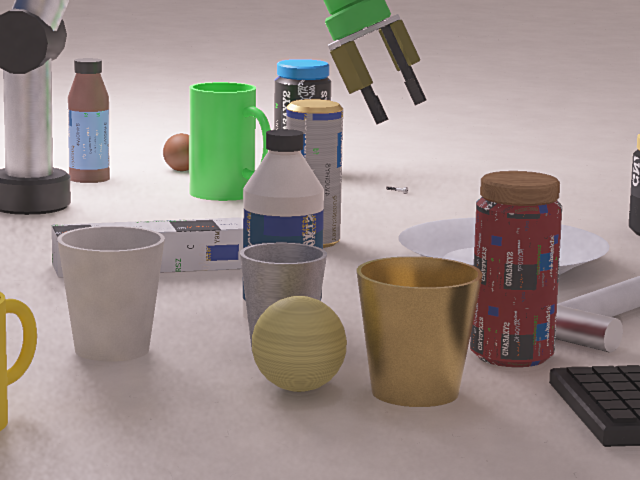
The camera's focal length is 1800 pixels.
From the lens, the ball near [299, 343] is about 4 feet away.
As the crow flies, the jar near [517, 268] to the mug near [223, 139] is 2 feet.
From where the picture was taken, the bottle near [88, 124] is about 6 feet away.
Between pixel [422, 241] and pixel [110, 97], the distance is 3 feet.
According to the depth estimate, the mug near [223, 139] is 6 feet from the camera.
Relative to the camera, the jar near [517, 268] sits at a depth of 4 feet.
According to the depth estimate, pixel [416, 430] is 4 feet from the camera.
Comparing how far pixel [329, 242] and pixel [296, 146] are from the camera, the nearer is pixel [296, 146].
